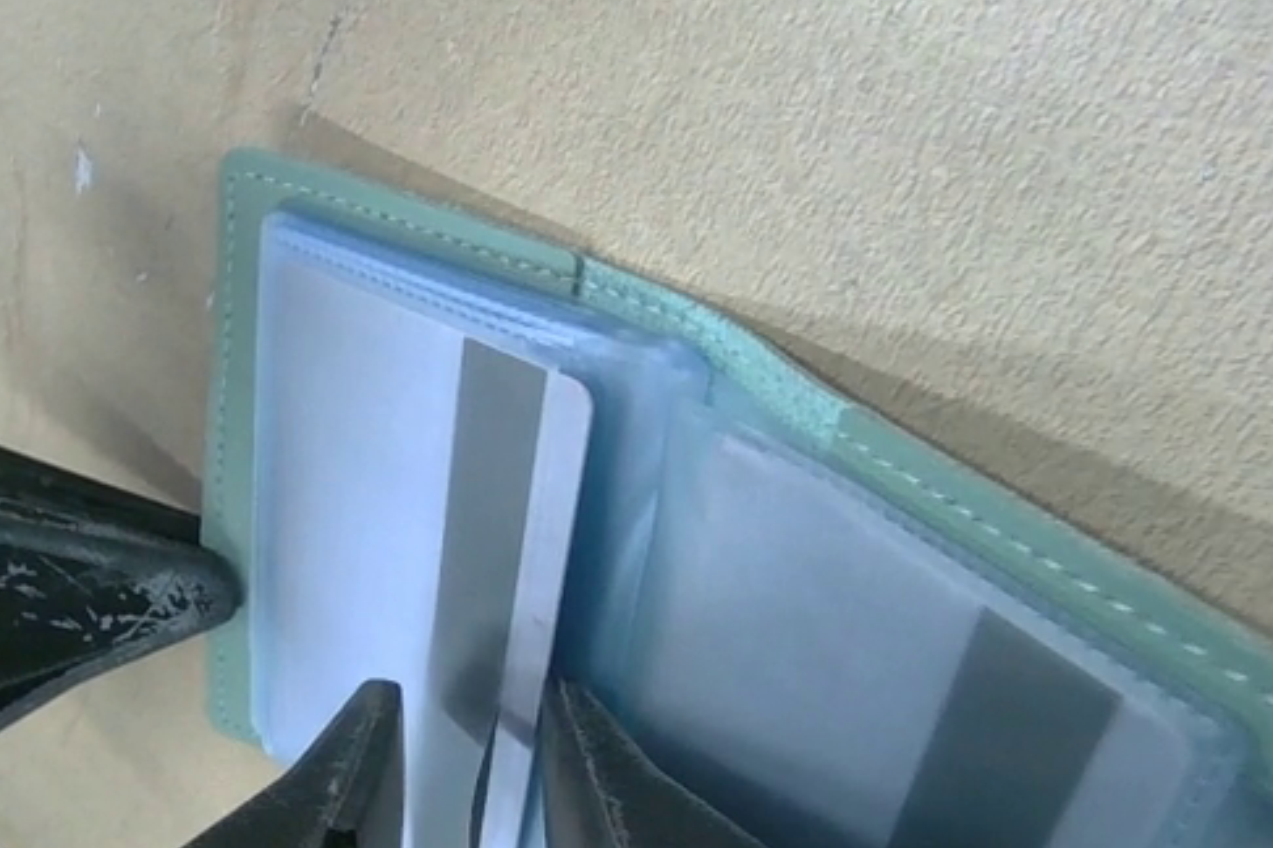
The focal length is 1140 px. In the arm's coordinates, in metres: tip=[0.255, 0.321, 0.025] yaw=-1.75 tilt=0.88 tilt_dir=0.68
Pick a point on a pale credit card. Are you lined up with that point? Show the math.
Pale credit card: at (399, 488)
Going straight down, the gripper lands at: (490, 690)
Gap right in the picture: about -0.015 m
Gap up in the picture: about 0.025 m
Picture right, in the arm's axes = (cos(yaw), sin(yaw)) = (cos(-1.75), sin(-1.75)) = (-0.178, -0.984)
Picture up, in the arm's axes = (-sin(yaw), cos(yaw)) = (0.984, -0.178)
Move = gap right * picture right + gap up * picture up = -0.015 * (-0.178, -0.984) + 0.025 * (0.984, -0.178) = (0.027, 0.010) m
Goal = tip + move = (0.255, 0.321) + (0.027, 0.010) = (0.282, 0.331) m
Distance to move = sqrt(0.027^2 + 0.010^2) = 0.029 m
Lined up (within 0.02 m)? 0.029 >= 0.02, so no
